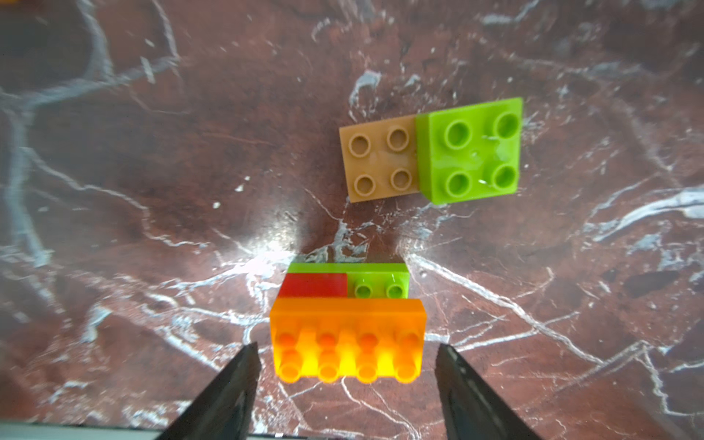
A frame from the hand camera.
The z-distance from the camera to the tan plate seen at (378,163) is four inches.
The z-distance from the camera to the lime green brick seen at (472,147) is three inches.
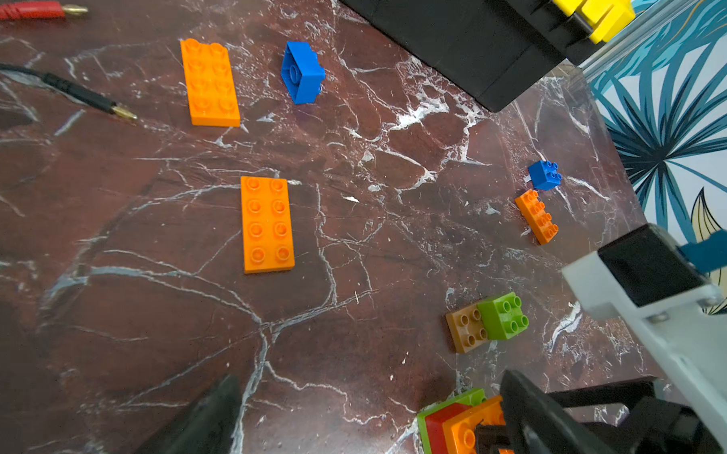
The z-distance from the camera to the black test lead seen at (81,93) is seven inches.
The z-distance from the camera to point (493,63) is thirteen inches.
